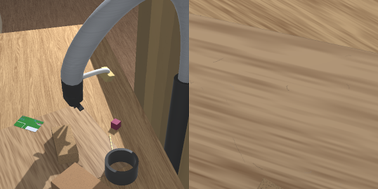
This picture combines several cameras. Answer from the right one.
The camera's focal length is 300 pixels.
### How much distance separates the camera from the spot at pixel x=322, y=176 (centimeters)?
19.8 centimeters

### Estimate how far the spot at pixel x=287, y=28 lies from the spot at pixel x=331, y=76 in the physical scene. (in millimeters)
37 millimeters

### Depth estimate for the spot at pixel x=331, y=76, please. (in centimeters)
18.1 centimeters

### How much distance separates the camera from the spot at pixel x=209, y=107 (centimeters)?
19.8 centimeters

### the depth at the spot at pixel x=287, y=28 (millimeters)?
180 millimeters

